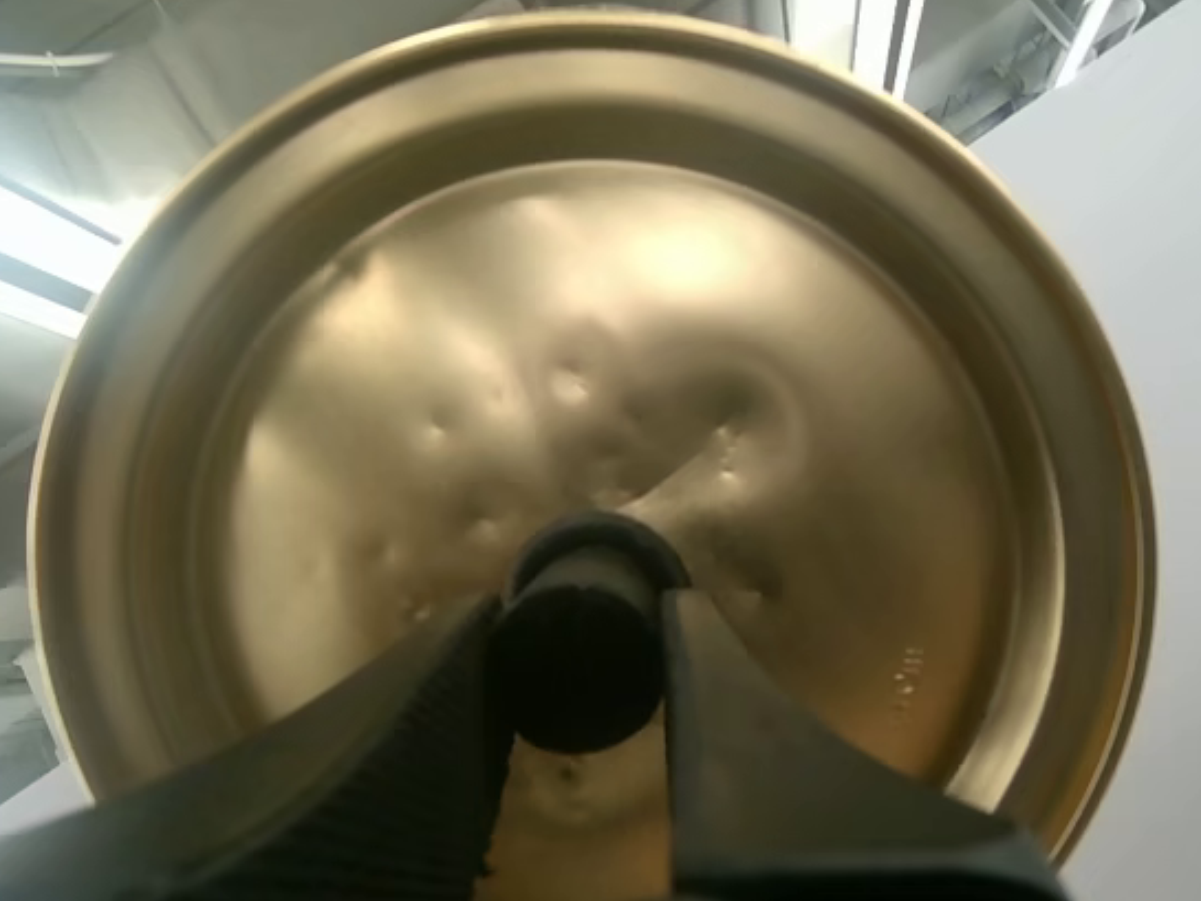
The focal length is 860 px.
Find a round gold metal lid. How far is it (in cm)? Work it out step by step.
Location: (536, 269)
Endpoints: (59, 385), (1141, 452)
Apparent span = sqrt((1141 - 59)**2 + (452 - 385)**2) = 1084 px
Real span ~ 17.9 cm
Distance from the camera = focal length * real span / apparent span = 860 * 17.9 / 1084 = 14.2 cm
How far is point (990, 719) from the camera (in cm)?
15.3
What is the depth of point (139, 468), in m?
0.143
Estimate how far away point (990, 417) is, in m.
0.151
